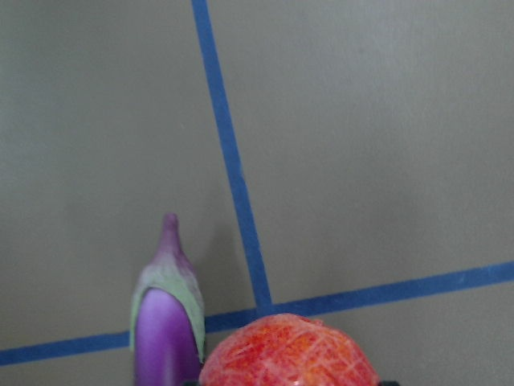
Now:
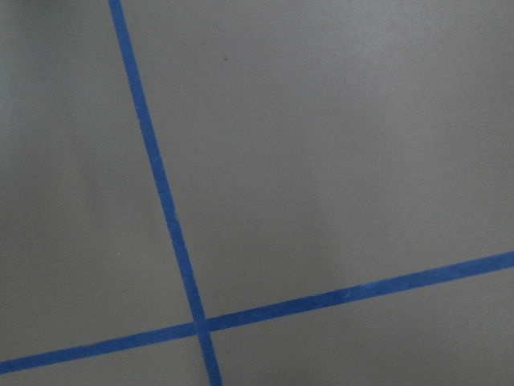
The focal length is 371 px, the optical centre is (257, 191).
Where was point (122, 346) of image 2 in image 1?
hidden
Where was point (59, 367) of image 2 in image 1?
[73, 358]
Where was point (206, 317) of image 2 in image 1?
[274, 302]
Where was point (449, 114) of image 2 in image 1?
out of view
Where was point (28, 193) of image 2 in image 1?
[56, 140]
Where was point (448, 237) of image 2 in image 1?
out of view
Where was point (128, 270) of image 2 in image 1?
[174, 238]
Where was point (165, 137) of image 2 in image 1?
[233, 80]
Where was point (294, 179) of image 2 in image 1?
[395, 134]
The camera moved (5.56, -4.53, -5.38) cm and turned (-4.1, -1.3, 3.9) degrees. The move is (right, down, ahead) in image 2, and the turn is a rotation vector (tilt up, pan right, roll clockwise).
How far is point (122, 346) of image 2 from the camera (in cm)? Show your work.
In image 1: hidden, so can't triangulate
Depth ~ 28.8 cm
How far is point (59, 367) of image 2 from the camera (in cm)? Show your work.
In image 1: (73, 358)
Lens distortion: small
Without the rotation = (73, 358) rotated by (4.1, 1.3, -3.9) degrees = (99, 337)
Disparity in x = 99 - 59 = 40 px
Pixels from centre = 99 - 257 = -158 px
Depth = (focal length * move right - pixels from centre * move ahead) / disparity = (371 * 5.56 - (-158) * (-5.38)) / 40 = (2062.76 - 850.04) / 40 = 1212.72 / 40 = 30.3 cm
